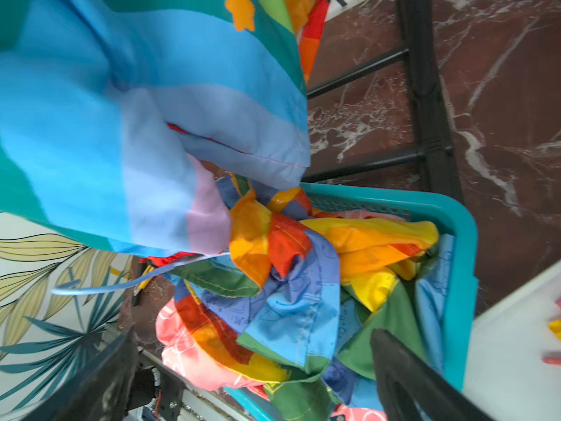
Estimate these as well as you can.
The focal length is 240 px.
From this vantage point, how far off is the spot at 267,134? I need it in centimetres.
19.6
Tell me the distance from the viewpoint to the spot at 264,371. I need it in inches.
9.2
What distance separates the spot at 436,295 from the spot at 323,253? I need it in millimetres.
98
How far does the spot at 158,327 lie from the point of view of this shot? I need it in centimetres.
31.2
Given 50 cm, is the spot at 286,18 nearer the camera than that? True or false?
true
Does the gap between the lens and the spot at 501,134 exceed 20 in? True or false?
false
